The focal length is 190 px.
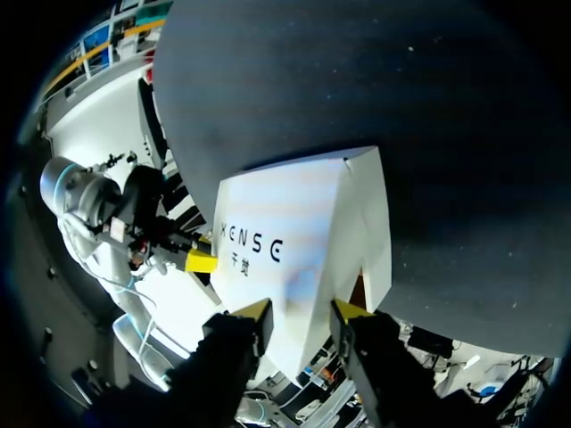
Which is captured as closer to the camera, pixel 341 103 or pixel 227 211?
pixel 341 103

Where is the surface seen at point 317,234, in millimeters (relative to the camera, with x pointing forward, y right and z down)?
(97, 10, 3)

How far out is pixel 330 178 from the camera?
0.10 metres

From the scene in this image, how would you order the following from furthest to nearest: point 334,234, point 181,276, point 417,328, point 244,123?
1. point 181,276
2. point 417,328
3. point 244,123
4. point 334,234

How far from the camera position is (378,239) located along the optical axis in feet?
0.42

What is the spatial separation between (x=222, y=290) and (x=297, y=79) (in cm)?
22.9

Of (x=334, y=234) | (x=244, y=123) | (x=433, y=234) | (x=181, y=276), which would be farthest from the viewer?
(x=181, y=276)

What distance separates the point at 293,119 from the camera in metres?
0.14

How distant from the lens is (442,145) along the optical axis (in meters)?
0.08

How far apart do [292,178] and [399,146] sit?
0.245 feet

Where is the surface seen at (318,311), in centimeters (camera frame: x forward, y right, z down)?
(10.0, 1.1, 4.8)

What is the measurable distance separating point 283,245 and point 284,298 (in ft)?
0.11

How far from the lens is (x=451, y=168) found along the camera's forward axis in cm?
8.3

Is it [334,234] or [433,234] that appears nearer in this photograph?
[334,234]

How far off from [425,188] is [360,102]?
0.237ft

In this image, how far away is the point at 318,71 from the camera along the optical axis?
0.10 m

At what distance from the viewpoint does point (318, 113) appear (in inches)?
5.01

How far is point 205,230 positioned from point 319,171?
1.96 metres

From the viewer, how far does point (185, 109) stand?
283mm

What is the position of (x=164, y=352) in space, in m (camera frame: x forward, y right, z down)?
(2.346, -2.635, 2.440)

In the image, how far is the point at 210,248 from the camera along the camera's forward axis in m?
0.24

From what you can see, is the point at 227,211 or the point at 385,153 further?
the point at 227,211

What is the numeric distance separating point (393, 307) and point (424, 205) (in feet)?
0.47
